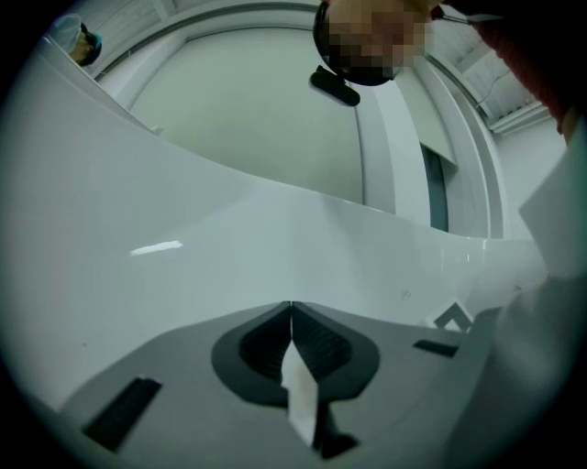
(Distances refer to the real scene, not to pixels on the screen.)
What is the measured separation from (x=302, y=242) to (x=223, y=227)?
17.6 cm

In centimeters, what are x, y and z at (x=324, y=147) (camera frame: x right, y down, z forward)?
(13.2, -38.4, 53.0)

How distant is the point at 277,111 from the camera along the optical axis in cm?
50.3

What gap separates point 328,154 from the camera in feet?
1.75

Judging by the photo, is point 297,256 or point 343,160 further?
point 343,160

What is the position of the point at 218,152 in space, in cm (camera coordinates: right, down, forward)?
(-30.6, -33.9, 47.2)

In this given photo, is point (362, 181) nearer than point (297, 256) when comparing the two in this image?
No

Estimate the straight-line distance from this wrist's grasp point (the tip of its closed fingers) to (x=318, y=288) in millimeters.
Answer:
196

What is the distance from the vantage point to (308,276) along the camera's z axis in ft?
0.96

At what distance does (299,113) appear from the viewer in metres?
0.52

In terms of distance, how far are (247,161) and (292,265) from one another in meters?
0.44

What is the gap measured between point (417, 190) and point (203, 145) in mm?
874

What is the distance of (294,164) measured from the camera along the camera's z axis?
20.19 inches

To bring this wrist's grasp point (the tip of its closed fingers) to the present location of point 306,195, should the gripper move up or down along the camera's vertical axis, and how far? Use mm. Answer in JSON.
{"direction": "up", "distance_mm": 147}

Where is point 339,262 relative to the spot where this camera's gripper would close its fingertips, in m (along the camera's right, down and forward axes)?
(0.100, 0.011, 0.199)

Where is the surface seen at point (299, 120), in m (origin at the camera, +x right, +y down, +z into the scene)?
(0.026, -0.521, 0.516)

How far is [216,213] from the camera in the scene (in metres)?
0.28

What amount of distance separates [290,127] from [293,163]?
0.18 meters

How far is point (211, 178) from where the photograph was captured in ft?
0.90

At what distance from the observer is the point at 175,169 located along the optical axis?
0.761ft

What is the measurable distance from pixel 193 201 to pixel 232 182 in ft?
0.32

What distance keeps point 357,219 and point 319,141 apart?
424mm

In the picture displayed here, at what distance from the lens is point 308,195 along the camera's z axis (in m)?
0.32

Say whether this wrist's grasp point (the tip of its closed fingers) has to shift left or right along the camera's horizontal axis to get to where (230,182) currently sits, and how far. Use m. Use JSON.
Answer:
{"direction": "left", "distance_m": 0.154}

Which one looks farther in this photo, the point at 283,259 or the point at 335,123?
the point at 335,123
